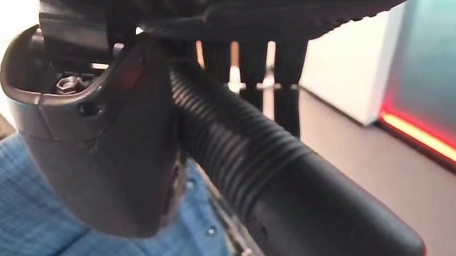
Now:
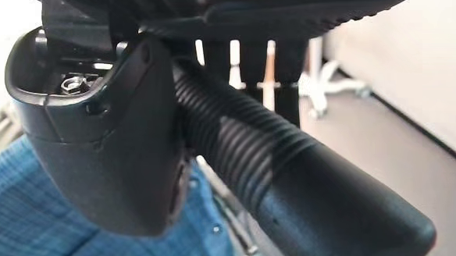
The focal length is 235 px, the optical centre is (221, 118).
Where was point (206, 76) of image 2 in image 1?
on the gripper
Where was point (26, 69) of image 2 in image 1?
on the gripper
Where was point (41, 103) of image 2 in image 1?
moved
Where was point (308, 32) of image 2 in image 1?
on the gripper
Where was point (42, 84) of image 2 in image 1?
on the gripper
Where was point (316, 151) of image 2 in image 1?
on the gripper
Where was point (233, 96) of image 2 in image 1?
on the gripper
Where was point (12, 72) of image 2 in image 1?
on the gripper
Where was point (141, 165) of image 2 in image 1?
on the gripper
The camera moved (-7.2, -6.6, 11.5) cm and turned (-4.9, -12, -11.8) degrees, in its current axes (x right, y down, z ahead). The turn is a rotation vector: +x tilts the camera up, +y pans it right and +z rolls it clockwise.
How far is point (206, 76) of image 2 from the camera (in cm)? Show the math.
Match in image 1: it moves with the camera, so can't triangulate
Depth ≈ 9.2 cm
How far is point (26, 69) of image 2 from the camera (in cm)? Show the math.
Match in image 1: it moves with the camera, so can't triangulate
Depth ≈ 6.3 cm
